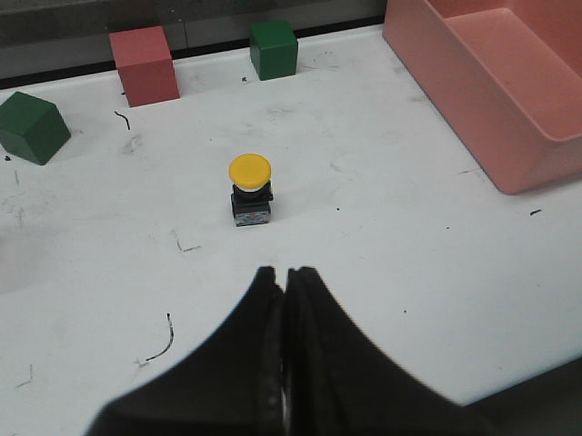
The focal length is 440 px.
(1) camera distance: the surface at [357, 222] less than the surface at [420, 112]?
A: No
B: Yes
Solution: B: Yes
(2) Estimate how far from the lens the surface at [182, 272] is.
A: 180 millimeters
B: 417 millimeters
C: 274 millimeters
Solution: B: 417 millimeters
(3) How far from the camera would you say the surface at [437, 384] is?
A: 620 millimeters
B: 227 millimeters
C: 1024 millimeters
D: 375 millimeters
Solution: D: 375 millimeters
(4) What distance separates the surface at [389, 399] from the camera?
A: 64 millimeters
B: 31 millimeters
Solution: A: 64 millimeters
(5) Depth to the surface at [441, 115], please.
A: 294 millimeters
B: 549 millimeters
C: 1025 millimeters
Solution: B: 549 millimeters
